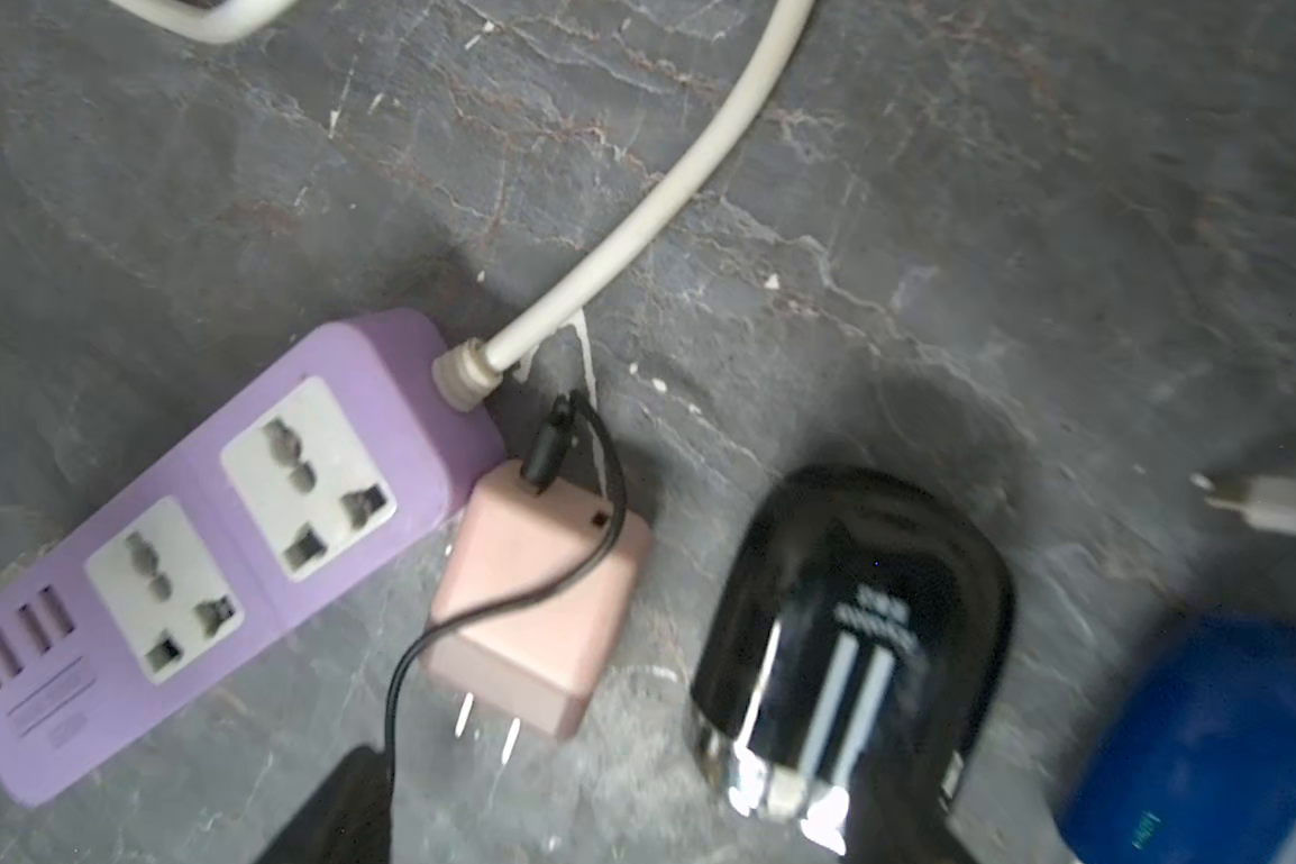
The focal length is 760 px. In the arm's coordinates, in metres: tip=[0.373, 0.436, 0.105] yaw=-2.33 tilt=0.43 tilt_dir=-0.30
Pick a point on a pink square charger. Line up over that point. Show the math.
Pink square charger: at (563, 646)
Going straight down, the gripper lands at: (704, 547)
Gap right in the image ~ -0.027 m
Gap up in the image ~ -0.015 m
Image right, in the arm's axes = (cos(yaw), sin(yaw)) = (cos(-2.33), sin(-2.33)) = (-0.688, -0.725)
Image up, in the arm's axes = (-sin(yaw), cos(yaw)) = (0.725, -0.688)
Move = gap right * image right + gap up * image up = -0.027 * (-0.688, -0.725) + (-0.015) * (0.725, -0.688) = (0.008, 0.030) m
Target = tip + move = (0.373, 0.436) + (0.008, 0.030) = (0.381, 0.466) m
Distance to move = sqrt(0.008**2 + 0.030**2) = 0.031 m
Lined up before the move (within 0.02 m)? 0.031 >= 0.02, so no
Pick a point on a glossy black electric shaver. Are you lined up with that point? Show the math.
Glossy black electric shaver: at (854, 609)
Going straight down, the gripper lands at: (704, 547)
Gap right in the image ~ 0.033 m
Gap up in the image ~ 0.002 m
Image right, in the arm's axes = (cos(yaw), sin(yaw)) = (cos(-2.33), sin(-2.33)) = (-0.688, -0.725)
Image up, in the arm's axes = (-sin(yaw), cos(yaw)) = (0.725, -0.688)
Move = gap right * image right + gap up * image up = 0.033 * (-0.688, -0.725) + 0.002 * (0.725, -0.688) = (-0.021, -0.025) m
Target = tip + move = (0.373, 0.436) + (-0.021, -0.025) = (0.352, 0.411) m
Distance to move = sqrt((-0.021)**2 + (-0.025)**2) = 0.033 m
Lined up (within 0.02 m)? 0.033 >= 0.02, so no
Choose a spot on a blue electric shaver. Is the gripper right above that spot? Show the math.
Blue electric shaver: at (1267, 798)
Going straight down, the gripper lands at: (704, 547)
Gap right in the image ~ 0.101 m
Gap up in the image ~ -0.022 m
Image right, in the arm's axes = (cos(yaw), sin(yaw)) = (cos(-2.33), sin(-2.33)) = (-0.688, -0.725)
Image up, in the arm's axes = (-sin(yaw), cos(yaw)) = (0.725, -0.688)
Move = gap right * image right + gap up * image up = 0.101 * (-0.688, -0.725) + (-0.022) * (0.725, -0.688) = (-0.085, -0.058) m
Target = tip + move = (0.373, 0.436) + (-0.085, -0.058) = (0.288, 0.378) m
Distance to move = sqrt((-0.085)**2 + (-0.058)**2) = 0.103 m
Lined up (within 0.02 m)? 0.103 >= 0.02, so no
